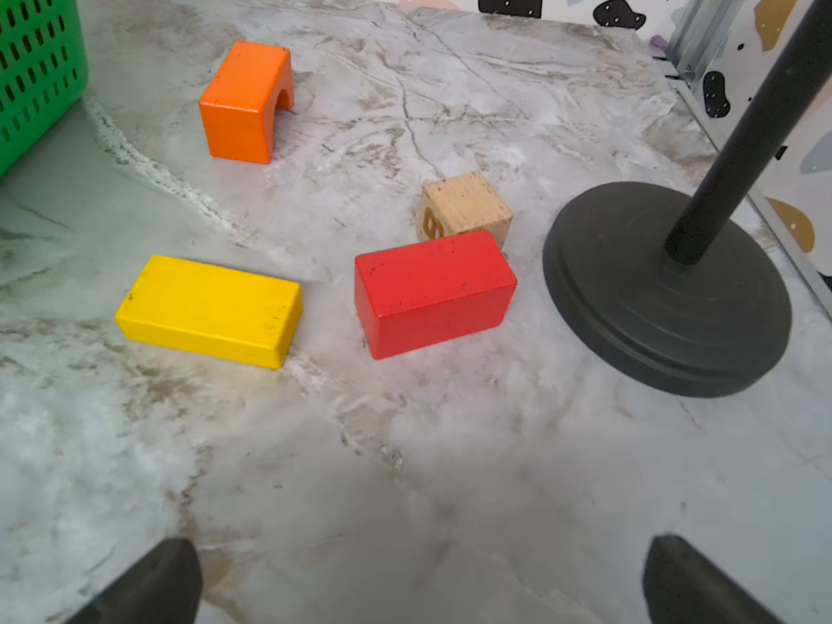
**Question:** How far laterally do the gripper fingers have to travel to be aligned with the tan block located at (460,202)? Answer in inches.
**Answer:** 0.5 in to the right

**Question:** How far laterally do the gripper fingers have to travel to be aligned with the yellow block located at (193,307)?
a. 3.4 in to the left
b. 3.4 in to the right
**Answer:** a

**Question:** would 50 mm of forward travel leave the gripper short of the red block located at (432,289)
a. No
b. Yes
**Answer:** b

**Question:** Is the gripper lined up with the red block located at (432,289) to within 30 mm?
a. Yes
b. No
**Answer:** a

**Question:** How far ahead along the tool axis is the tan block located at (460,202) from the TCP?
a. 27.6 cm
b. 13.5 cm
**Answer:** b

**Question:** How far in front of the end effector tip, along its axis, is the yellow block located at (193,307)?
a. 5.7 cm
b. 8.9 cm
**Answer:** b

